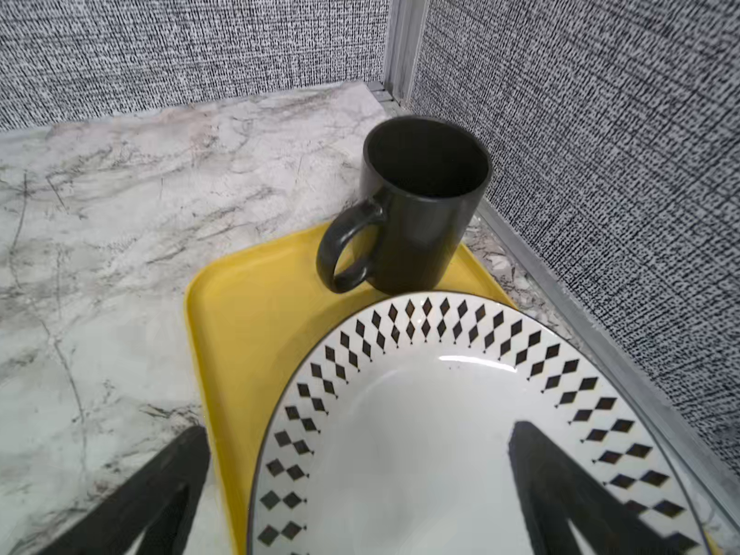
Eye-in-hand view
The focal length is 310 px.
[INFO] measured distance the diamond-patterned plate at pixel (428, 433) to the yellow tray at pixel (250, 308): 146 millimetres.
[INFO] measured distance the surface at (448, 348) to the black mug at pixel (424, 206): 95 millimetres.
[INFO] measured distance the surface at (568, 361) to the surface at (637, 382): 147 millimetres.
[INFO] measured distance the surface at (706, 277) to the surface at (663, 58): 149 millimetres.
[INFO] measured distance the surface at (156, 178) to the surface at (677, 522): 443 millimetres.
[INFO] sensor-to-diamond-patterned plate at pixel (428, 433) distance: 189 millimetres.
